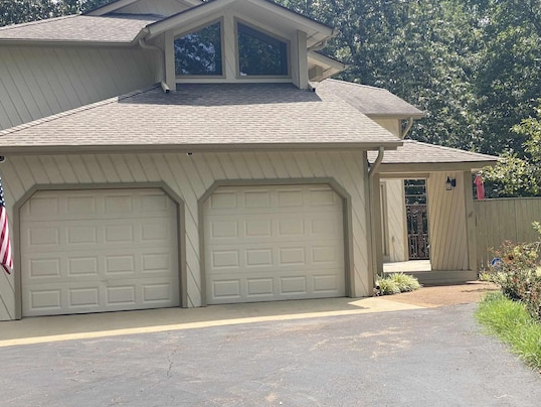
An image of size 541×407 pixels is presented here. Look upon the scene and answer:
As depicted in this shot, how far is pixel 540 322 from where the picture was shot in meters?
9.12

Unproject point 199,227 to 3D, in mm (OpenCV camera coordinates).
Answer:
(-1309, 436, 12621)

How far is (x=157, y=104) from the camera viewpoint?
13.6 meters

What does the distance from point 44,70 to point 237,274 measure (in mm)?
6513

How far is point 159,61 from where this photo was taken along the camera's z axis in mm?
15106

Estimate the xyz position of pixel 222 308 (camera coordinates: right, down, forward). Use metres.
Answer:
(-0.86, 1.90, 12.40)

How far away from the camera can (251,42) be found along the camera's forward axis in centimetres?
1508

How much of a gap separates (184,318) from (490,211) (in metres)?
9.17

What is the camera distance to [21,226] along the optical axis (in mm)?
11951

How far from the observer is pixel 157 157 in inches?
493

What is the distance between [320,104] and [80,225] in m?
5.58

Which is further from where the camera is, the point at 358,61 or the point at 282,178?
the point at 358,61

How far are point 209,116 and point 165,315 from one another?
3927mm

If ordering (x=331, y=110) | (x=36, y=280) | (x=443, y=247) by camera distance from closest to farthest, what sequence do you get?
1. (x=36, y=280)
2. (x=331, y=110)
3. (x=443, y=247)

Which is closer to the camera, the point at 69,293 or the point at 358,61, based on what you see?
the point at 69,293

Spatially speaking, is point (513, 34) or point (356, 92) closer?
point (356, 92)

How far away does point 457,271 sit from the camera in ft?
52.8

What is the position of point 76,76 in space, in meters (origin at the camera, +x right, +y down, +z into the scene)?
(-4.37, -2.87, 15.33)

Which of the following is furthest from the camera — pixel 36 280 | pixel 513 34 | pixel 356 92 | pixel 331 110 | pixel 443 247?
pixel 513 34

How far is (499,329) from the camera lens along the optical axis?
908 cm

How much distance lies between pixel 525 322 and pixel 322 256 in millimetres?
5014

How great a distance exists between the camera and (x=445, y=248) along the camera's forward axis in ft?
55.0

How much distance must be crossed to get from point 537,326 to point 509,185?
7004mm
